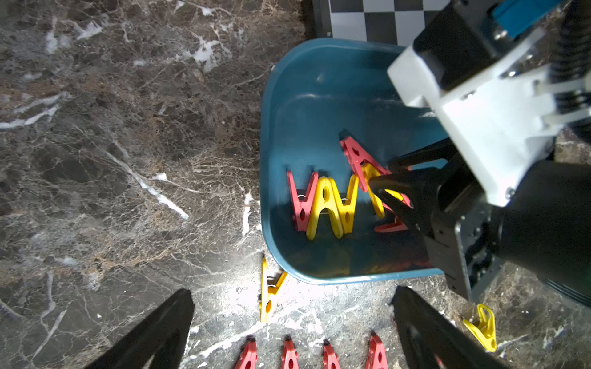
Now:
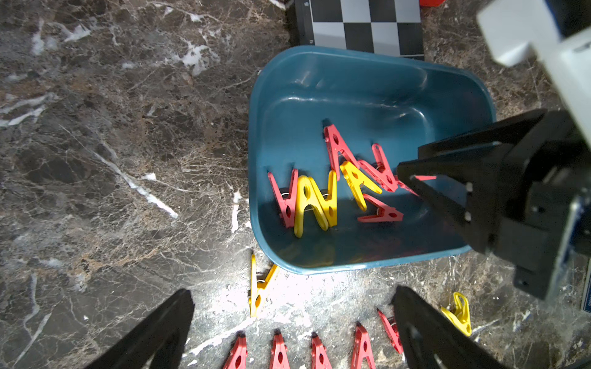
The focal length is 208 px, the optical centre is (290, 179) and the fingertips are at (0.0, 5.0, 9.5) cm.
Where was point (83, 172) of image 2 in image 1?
[96, 172]
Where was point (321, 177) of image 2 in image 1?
[342, 180]
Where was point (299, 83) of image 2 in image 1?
[315, 79]
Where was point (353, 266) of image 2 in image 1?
[370, 277]
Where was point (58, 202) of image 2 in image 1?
[72, 202]
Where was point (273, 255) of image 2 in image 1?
[282, 260]
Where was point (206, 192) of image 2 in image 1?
[216, 194]
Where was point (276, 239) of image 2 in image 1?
[287, 243]
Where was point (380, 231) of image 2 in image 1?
[398, 240]
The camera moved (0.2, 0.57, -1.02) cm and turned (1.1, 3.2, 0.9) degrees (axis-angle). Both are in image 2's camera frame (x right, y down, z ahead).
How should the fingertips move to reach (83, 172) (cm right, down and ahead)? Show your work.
In image 1: (96, 172)
Lens distortion: small
With the camera's turn undone = (96, 172) rotated by (-1.1, -3.2, -0.9) degrees = (73, 179)
Disparity in x = 73 − 83 = -10 px
Pixels from centre = 73 − 290 = -217 px
Depth = (focal length × move right − pixels from centre × move ahead) / disparity = (208 × 0.2 − (-217) × (-1.02)) / (-10) = (41.6 − 221.34) / (-10) = -179.74 / (-10) = 18.0 cm
Right of the camera = (x − centre x) × depth / focal length = (83 − 290) × 18.0 / 208 = -17.9 cm
Down from the camera = (y − centre y) × depth / focal length = (172 − 179) × 18.0 / 208 = -0.6 cm
From the fingertips = (right, down, depth) − fingertips = (-17.9, -0.6, 18.0) − (0.0, 5.0, 9.5) = (-17.9, -5.6, 8.5) cm
Would the fingertips close on that exact spot? no
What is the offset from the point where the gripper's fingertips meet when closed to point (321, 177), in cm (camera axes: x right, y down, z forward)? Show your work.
In image 1: (342, 180)
Lens distortion: small
With the camera's turn undone = (342, 180) rotated by (-1.1, -3.2, -0.9) degrees = (330, 183)
Disparity in x = 330 − 321 = 9 px, too small to triangulate
Depth ≈ 22.9 cm
Right of the camera = (x − centre x) × depth / focal length = (321 − 290) × 22.9 / 208 = 3.4 cm
Down from the camera = (y − centre y) × depth / focal length = (177 − 179) × 22.9 / 208 = -0.2 cm
From the fingertips = (right, down, depth) − fingertips = (3.4, -0.2, 22.9) − (0.0, 5.0, 9.5) = (3.4, -5.2, 13.4) cm
Would the fingertips close on that exact spot? no
